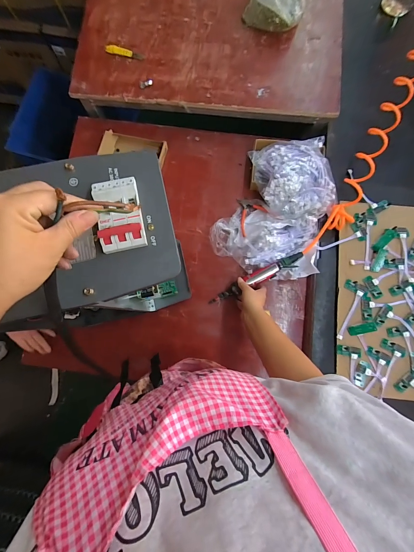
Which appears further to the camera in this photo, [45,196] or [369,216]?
[369,216]

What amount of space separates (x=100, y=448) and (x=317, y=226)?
695mm

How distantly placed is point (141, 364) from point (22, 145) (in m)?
1.318

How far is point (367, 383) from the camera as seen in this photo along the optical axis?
638 millimetres

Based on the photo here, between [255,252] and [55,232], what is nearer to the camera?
[55,232]

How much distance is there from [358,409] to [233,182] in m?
0.694

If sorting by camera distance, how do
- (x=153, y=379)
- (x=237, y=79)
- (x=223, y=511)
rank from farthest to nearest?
(x=237, y=79)
(x=153, y=379)
(x=223, y=511)

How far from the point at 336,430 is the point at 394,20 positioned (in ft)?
3.994

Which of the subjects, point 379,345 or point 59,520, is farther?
point 379,345

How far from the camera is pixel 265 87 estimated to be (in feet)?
2.429

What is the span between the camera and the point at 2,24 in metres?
1.124

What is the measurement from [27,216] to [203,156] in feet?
2.229

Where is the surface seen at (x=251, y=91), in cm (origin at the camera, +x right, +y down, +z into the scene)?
(12.9, -53.9, 73.9)

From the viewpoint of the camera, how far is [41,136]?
1.347 m

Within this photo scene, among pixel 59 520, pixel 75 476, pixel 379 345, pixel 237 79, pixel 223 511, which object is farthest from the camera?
pixel 237 79

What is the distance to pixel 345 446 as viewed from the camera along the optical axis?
0.682 feet

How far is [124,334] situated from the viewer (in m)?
0.706

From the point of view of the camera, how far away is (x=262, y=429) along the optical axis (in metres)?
0.233

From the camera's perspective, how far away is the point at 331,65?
753mm

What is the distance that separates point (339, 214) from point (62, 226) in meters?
0.644

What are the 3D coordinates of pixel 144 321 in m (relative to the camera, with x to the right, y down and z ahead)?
(-0.178, 0.129, 0.720)

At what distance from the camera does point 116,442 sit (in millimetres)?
263

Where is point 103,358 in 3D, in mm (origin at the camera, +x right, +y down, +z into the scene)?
(-285, 226, 694)
